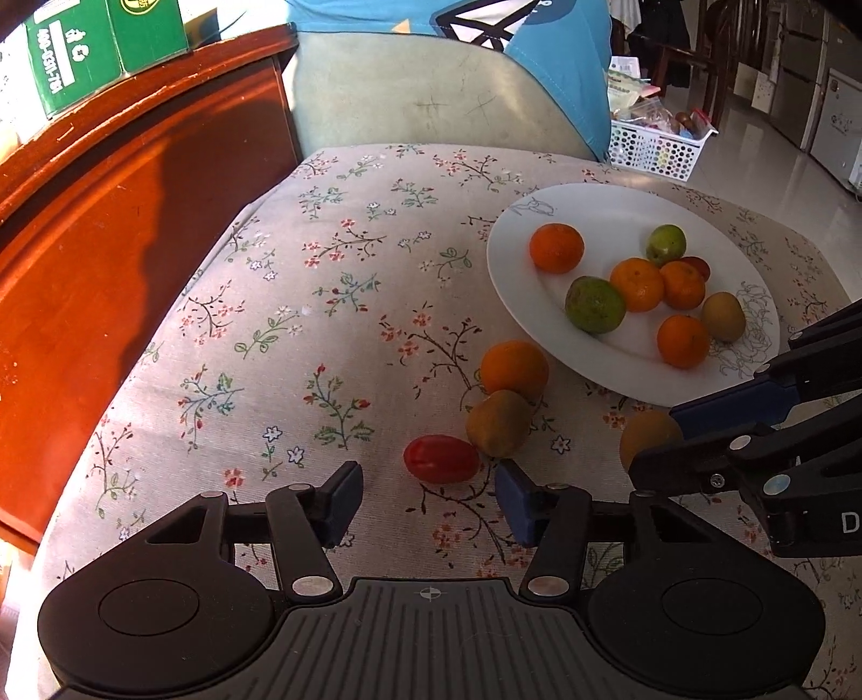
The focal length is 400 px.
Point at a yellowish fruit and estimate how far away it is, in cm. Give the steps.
Position in the image: (498, 424)
Edges: (477, 447), (524, 399)
Span in the image = sqrt((524 - 477)^2 + (447 - 399)^2) = 67 px
Physical span ≈ 2.9 cm
Distance from the camera = focal length * physical span / span in the image = 400 * 2.9 / 67 = 17.3 cm
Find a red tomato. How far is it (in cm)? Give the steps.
Position in the image: (432, 457)
Edges: (403, 459), (480, 459)
Span in the image = 480 - 403 = 77 px
Physical span ≈ 3.1 cm
Distance from the camera = focal length * physical span / span in the image = 400 * 3.1 / 77 = 16.1 cm
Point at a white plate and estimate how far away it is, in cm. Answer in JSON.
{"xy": [614, 219], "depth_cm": 26.2}
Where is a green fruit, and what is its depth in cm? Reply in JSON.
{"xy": [593, 305], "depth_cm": 18.7}
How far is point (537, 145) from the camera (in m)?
0.328
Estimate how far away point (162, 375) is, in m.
0.211
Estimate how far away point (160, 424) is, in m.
0.191
